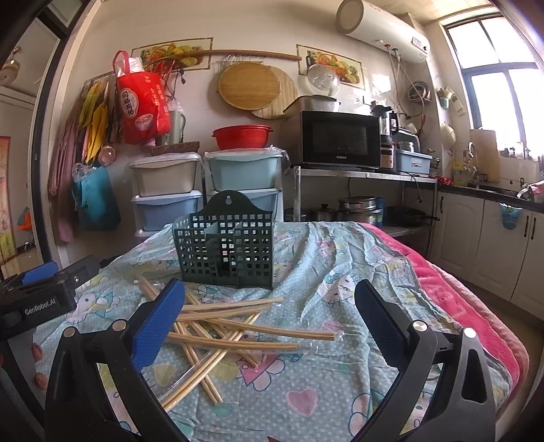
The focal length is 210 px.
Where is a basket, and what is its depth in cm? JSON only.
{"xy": [223, 243], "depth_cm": 34.3}
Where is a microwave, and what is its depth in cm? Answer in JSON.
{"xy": [320, 138], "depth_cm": 88.5}
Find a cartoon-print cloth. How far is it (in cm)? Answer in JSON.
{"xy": [323, 393], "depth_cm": 14.0}
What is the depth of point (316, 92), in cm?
120.8
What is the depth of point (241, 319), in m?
0.26
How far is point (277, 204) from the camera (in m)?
0.98
